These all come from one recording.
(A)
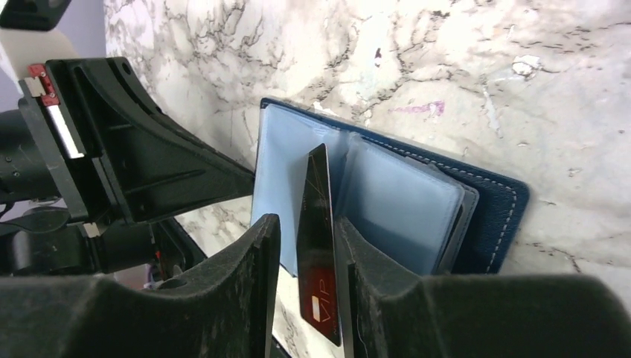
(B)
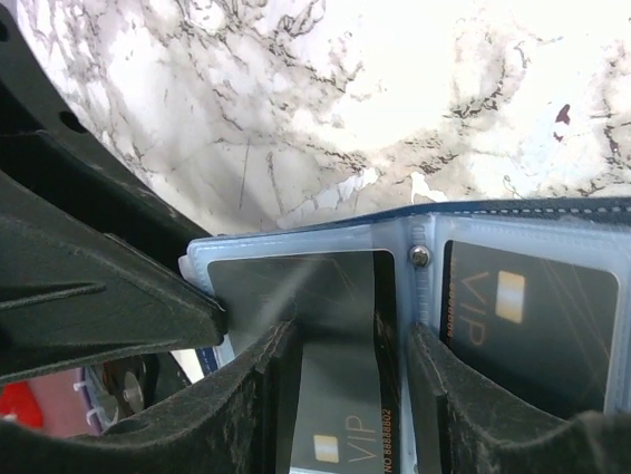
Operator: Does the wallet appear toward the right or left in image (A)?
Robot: right
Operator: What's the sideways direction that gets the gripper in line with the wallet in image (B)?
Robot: right
